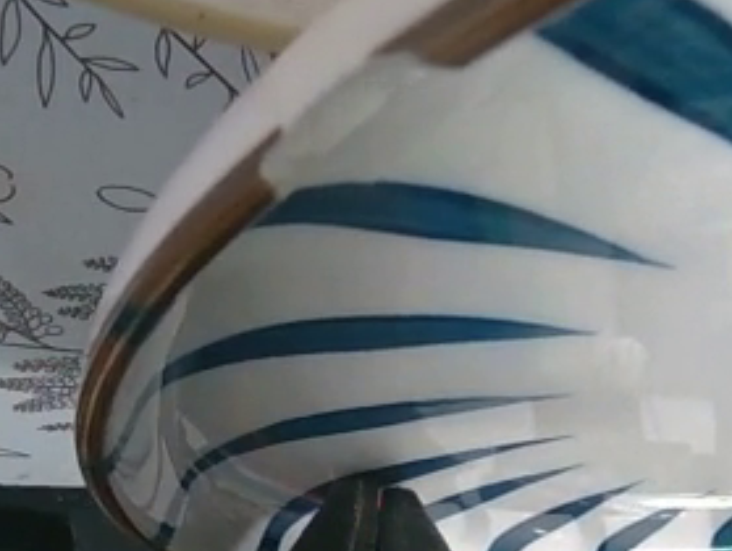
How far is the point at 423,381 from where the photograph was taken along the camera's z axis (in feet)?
0.39

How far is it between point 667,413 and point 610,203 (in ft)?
0.18

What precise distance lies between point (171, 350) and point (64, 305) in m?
0.05

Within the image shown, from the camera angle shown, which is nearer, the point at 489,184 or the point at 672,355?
the point at 489,184

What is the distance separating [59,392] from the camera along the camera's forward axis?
15.4 centimetres

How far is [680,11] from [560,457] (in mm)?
86

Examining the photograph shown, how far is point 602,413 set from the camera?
0.436 ft

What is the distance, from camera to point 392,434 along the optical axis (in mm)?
129

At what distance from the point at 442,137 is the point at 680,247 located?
0.108 ft

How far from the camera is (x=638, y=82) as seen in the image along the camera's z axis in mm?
77

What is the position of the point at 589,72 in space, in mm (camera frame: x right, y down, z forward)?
(16, -14, 75)

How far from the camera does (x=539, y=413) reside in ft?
0.43

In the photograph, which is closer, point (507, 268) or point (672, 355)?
point (507, 268)

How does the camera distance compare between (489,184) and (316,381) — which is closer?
(489,184)

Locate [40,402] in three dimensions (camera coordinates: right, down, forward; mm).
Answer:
(-49, 19, 155)

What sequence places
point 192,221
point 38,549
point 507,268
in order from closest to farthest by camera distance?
1. point 192,221
2. point 507,268
3. point 38,549

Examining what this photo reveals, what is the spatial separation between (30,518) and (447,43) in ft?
0.48

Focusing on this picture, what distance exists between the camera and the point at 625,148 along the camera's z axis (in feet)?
0.28

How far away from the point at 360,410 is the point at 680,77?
6.0 cm

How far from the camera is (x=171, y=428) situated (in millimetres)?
116

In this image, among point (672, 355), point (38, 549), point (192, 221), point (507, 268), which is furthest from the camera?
point (38, 549)

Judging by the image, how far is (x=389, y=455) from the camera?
0.14 metres

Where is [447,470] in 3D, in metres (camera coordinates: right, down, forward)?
(0.011, 0.027, 0.142)
